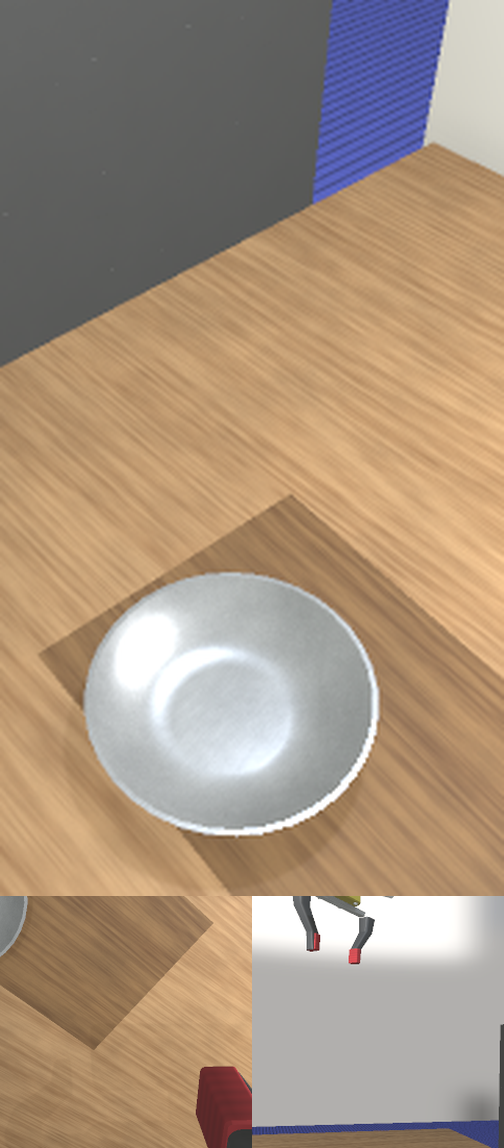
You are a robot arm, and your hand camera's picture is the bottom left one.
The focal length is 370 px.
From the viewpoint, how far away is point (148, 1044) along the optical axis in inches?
17.81

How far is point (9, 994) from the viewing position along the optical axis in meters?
0.41

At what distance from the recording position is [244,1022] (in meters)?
0.45

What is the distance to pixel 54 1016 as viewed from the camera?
0.43 meters

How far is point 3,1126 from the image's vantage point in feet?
1.63

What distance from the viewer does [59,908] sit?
1.212ft
